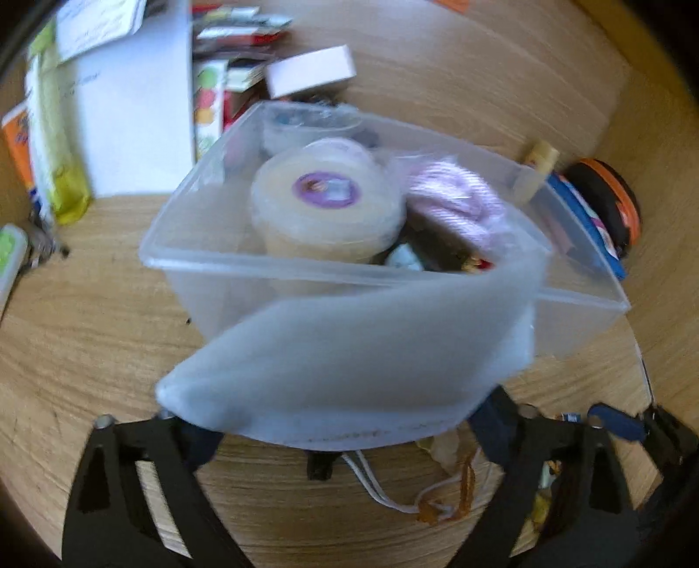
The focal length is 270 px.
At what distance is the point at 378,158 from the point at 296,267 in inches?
3.86

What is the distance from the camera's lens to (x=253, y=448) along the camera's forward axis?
0.317 feet

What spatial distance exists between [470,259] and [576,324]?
8.2 cm

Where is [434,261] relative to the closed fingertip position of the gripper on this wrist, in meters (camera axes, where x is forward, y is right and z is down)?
(0.000, 0.043, -0.046)

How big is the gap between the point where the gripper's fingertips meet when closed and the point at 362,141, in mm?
156

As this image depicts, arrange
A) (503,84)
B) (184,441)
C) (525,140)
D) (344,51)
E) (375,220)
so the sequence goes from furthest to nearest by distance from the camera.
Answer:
(525,140) > (503,84) > (344,51) > (375,220) > (184,441)

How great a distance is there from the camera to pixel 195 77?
0.13 meters

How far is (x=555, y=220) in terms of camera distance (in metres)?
0.18

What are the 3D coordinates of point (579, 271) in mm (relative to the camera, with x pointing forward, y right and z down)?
(150, 176, -9)

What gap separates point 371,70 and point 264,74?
0.413ft

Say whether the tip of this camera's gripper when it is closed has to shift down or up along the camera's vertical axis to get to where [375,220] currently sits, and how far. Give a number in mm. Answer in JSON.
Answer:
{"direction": "up", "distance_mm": 60}

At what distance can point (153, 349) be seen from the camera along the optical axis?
110mm

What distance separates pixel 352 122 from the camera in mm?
174

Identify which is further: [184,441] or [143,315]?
[143,315]

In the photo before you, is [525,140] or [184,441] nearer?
[184,441]

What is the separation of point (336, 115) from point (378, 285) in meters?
0.16

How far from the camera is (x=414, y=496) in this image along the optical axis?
0.10 meters

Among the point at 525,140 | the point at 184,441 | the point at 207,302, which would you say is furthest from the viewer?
the point at 525,140

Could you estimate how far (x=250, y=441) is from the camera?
0.10m

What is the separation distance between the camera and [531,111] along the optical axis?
0.825ft

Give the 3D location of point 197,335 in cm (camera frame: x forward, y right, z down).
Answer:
(12.3, -8.0, 2.8)

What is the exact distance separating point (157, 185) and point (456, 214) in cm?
23.3

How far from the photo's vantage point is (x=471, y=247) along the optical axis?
0.12 m

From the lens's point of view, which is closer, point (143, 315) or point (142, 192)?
point (143, 315)

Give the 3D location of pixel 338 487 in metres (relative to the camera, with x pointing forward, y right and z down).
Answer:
(0.093, -0.005, 0.090)

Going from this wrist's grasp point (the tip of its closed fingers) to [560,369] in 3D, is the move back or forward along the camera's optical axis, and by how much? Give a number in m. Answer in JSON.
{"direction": "forward", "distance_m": 0.026}

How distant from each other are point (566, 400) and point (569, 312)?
0.10 m
